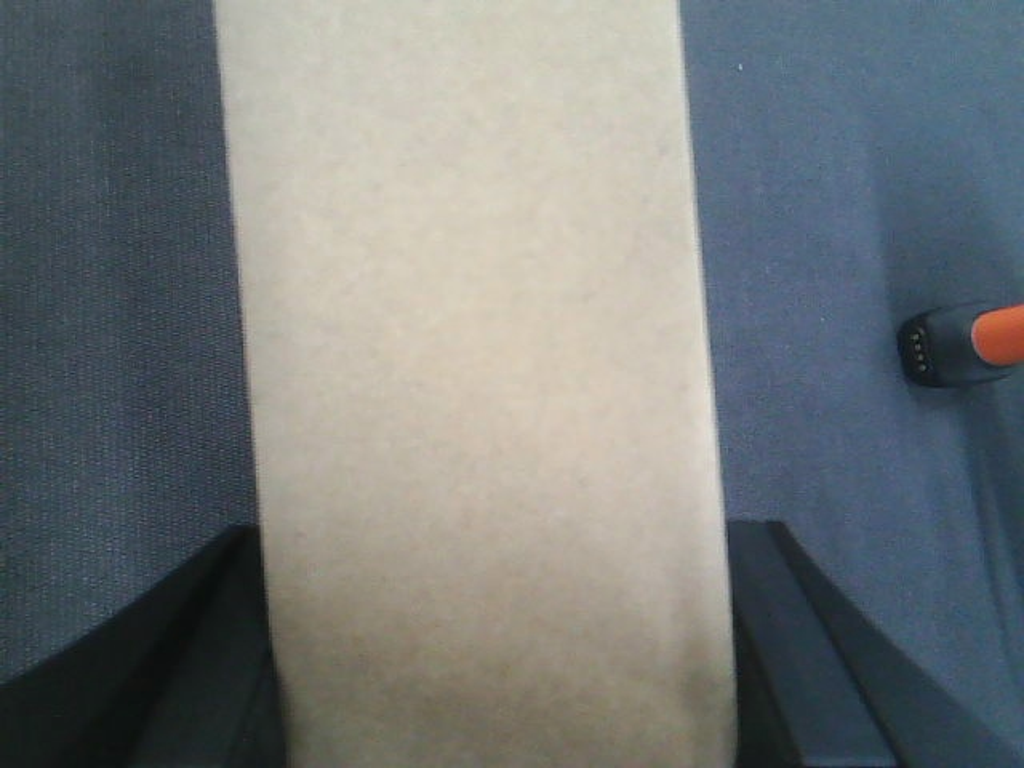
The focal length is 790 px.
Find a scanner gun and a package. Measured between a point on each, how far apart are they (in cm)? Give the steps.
Scanner gun: at (962, 341), depth ~ 44.7 cm
Package: at (472, 352), depth ~ 7.9 cm
Offset in the image plane ~ 26.1 cm
Depth offset = 44.7 - 7.9 = 36.8 cm
Total distance = sqrt(offset in the image plane**2 + depth offset**2) = sqrt(26.1**2 + 36.8**2) = 45.1 cm
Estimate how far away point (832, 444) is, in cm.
42.9
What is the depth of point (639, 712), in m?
0.08
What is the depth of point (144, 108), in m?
0.31
